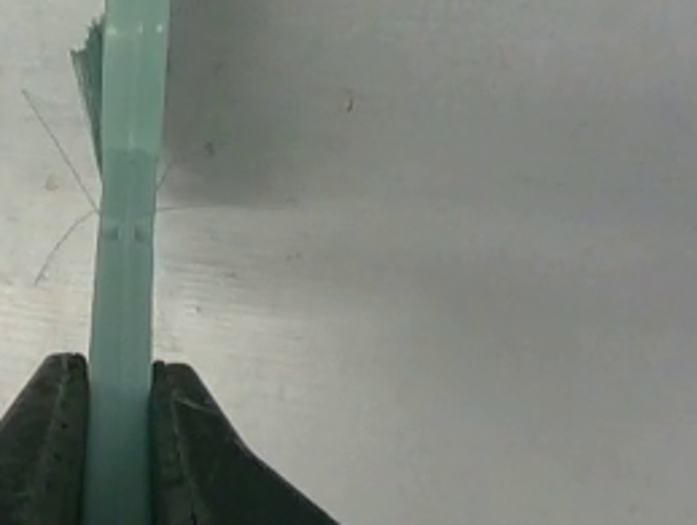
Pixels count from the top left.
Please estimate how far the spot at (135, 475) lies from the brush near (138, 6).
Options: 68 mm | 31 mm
68 mm

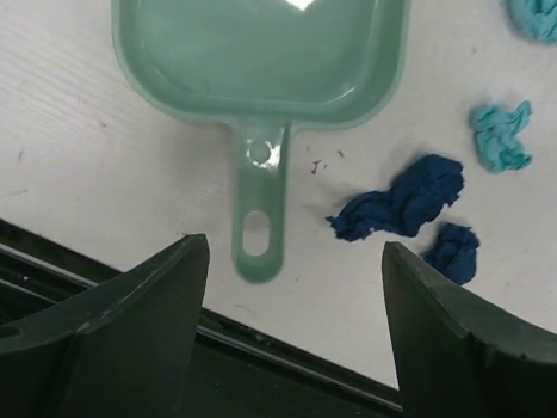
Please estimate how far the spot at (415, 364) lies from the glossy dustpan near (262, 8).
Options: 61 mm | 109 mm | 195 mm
195 mm

